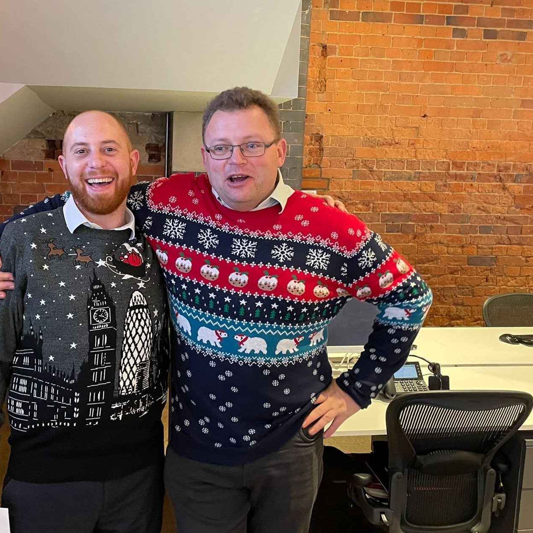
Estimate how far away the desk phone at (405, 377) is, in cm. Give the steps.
Edges: (382, 392), (425, 382)
Actual size across the line of sight ~ 17.1 cm
Apparent size = sqrt((425 - 382)**2 + (392 - 382)**2) = 44 px
Focal length ~ 610 px
Distance = focal length * actual size / apparent size = 610 * 17.1 / 44 = 237.1 cm
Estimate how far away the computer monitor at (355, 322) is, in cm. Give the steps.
Edges: (352, 298), (352, 346)
Actual size across the line of sight ~ 20.2 cm
Apparent size = 346 - 298 = 48 px
Distance = focal length * actual size / apparent size = 610 * 20.2 / 48 = 256.7 cm
